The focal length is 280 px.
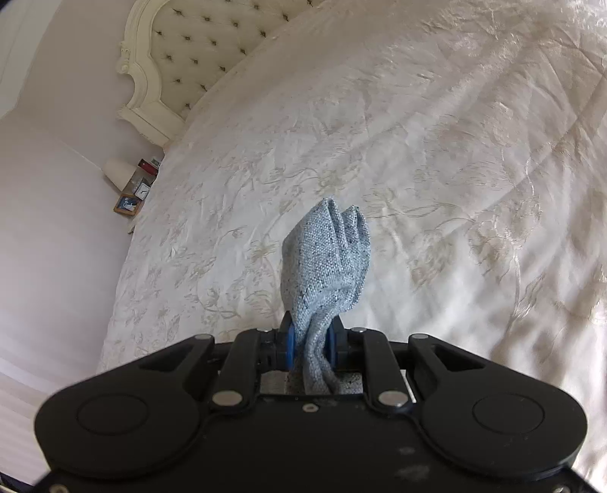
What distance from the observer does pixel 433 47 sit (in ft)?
1.53

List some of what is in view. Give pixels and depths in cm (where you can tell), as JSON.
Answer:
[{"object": "pants", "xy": [326, 258]}, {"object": "tufted cream headboard", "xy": [182, 57], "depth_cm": 137.7}, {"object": "cream floral bedspread", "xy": [417, 171], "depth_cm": 35.1}, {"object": "nightstand", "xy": [129, 186], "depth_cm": 195.5}]

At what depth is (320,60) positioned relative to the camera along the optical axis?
2.678 ft

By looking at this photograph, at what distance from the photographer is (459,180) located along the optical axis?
303 mm

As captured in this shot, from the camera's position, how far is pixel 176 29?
1221mm

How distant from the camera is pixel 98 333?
145.5 cm

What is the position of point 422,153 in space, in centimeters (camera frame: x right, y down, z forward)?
(15.5, -12.7, 35.7)

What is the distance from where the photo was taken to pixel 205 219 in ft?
2.31

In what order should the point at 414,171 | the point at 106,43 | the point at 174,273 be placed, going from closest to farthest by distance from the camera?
the point at 414,171
the point at 174,273
the point at 106,43

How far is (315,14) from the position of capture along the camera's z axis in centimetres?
113.9

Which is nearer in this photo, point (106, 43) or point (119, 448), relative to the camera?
point (119, 448)

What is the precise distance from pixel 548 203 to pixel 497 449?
286mm

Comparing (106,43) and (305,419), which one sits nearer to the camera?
(305,419)

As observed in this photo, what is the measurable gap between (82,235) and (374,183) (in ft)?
7.00

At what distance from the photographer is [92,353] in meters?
1.36

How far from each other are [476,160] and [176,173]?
1.25 meters

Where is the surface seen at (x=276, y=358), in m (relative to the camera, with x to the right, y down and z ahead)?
(-0.011, 0.039, 0.095)

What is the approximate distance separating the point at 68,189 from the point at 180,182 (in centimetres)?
145.3
